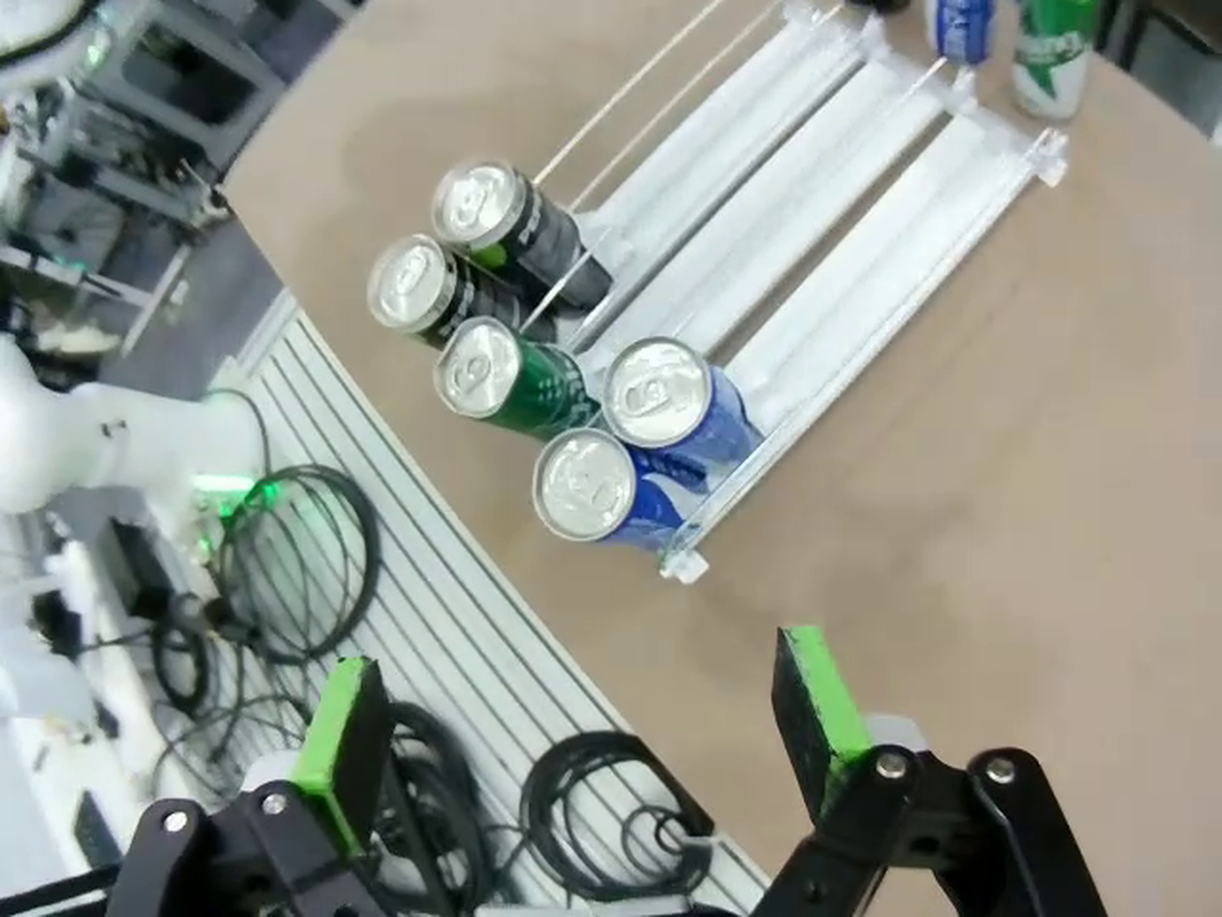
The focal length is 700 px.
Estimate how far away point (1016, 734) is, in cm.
34.6
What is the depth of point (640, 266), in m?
0.46
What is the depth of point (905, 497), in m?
0.39
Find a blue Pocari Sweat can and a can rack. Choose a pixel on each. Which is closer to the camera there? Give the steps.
Blue Pocari Sweat can: at (673, 405), depth: about 30.2 cm
Can rack: at (804, 128), depth: about 42.8 cm
Depths: 30.2 < 42.8
Closer to the camera: blue Pocari Sweat can
